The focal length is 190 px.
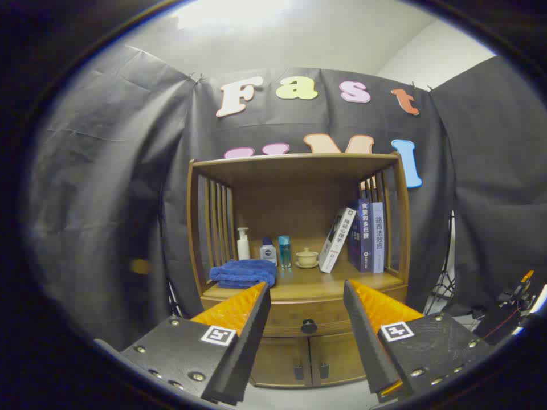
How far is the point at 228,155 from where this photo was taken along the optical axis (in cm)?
85.3

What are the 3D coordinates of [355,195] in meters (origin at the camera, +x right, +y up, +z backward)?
(0.352, 0.049, -0.749)

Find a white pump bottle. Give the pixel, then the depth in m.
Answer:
[243, 244], 0.688 m

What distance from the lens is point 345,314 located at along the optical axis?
364mm

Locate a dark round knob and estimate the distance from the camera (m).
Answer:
[308,326], 0.329 m

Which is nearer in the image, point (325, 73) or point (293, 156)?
point (293, 156)

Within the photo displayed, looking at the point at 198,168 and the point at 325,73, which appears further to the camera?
the point at 325,73

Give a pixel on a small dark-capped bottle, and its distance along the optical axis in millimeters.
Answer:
[268,250], 694 millimeters

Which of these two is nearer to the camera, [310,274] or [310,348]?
[310,348]

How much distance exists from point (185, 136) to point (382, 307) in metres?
1.064

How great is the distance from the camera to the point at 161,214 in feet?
2.639

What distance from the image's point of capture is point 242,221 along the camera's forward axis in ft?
2.574

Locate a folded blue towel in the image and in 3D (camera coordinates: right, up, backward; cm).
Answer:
(243, 272), at (-8.8, -20.7, -47.3)

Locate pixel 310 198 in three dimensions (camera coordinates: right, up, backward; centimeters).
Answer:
(15.4, 3.2, -76.6)

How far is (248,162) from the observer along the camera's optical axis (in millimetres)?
458

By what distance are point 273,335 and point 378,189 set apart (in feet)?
1.962

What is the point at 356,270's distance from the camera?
0.538 meters

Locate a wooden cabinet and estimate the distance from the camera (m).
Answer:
[302,171], 0.547 m

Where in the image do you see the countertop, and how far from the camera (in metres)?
[308, 285], 0.470 metres

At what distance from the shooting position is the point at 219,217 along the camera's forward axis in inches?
24.84

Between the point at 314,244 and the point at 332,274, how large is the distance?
0.711 ft

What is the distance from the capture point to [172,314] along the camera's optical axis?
676 mm

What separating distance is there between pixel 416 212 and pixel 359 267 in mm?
553
